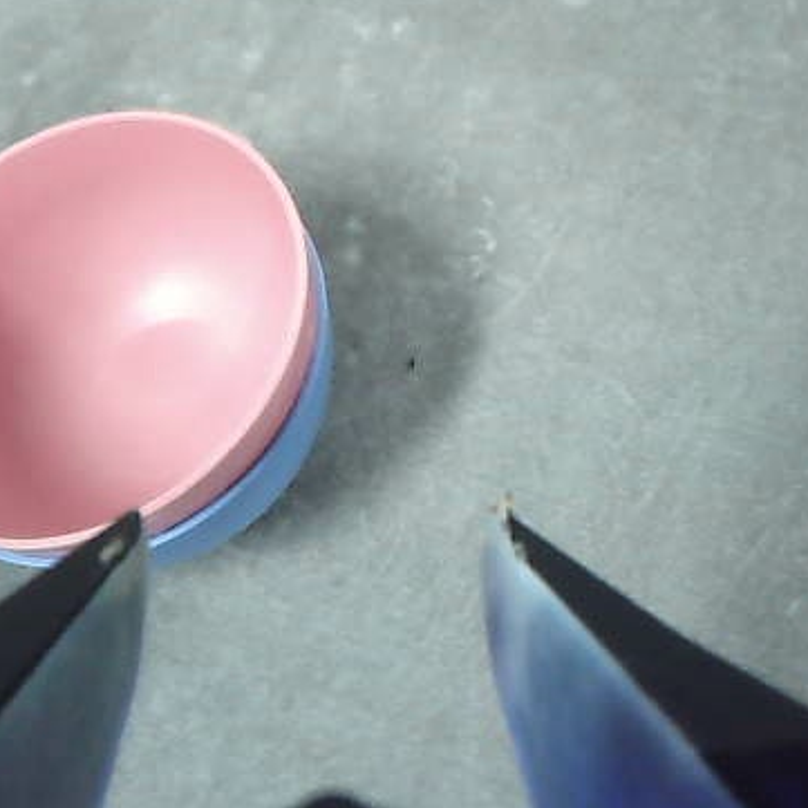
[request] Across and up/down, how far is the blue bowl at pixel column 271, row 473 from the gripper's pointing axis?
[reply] left 1.3 cm, down 7.4 cm
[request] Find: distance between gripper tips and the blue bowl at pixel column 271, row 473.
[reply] approx 17.1 cm
